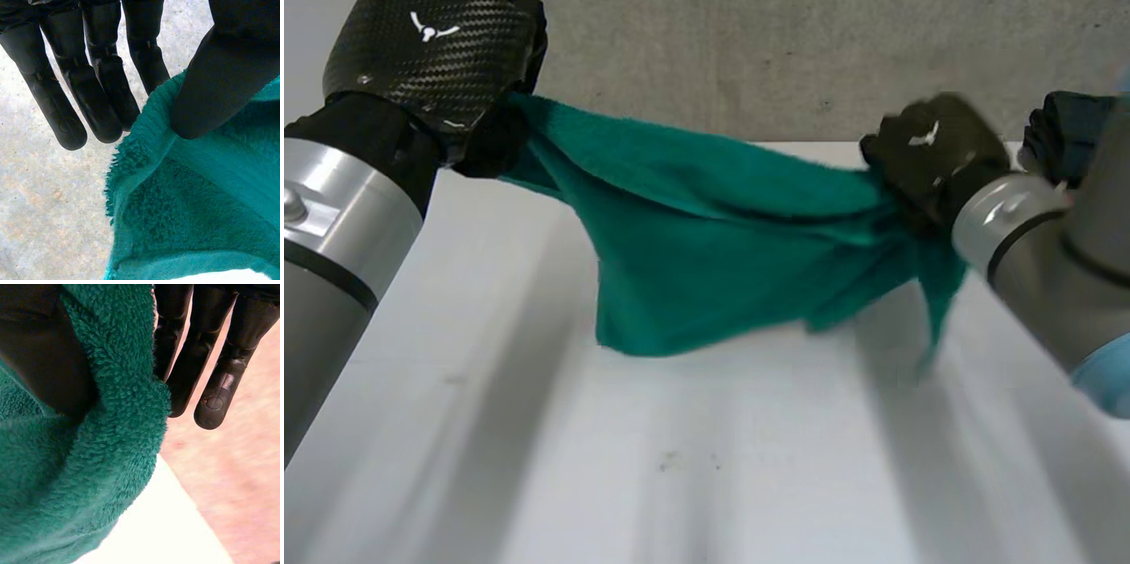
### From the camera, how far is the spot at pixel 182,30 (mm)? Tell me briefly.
856 millimetres, roughly.

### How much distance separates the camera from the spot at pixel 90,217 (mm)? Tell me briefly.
660 millimetres or so.

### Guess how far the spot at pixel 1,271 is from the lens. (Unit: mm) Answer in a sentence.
The spot at pixel 1,271 sits about 586 millimetres away.

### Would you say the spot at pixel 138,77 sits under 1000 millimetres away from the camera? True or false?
True

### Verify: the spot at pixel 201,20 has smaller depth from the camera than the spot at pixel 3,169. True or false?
False

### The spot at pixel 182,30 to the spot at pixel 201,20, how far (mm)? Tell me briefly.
Roughly 92 millimetres.

